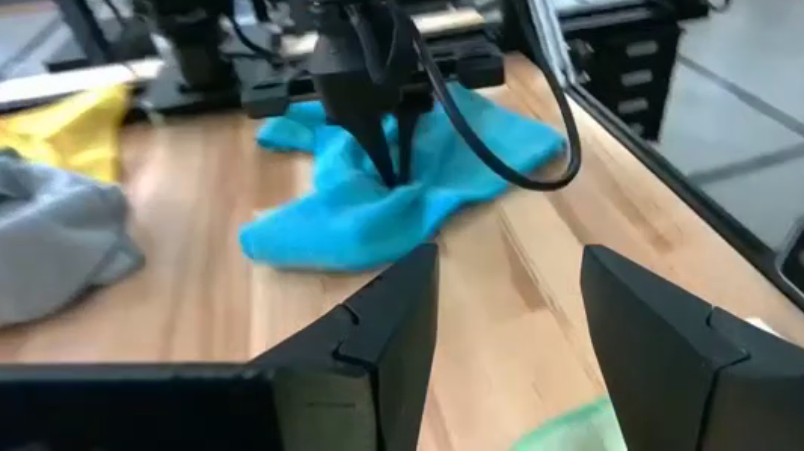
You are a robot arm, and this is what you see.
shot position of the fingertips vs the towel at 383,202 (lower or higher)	lower
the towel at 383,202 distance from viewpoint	36.6 cm
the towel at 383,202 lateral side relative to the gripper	left
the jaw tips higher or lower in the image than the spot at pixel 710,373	higher
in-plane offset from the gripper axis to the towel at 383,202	7.9 cm to the left, then 8.3 cm down
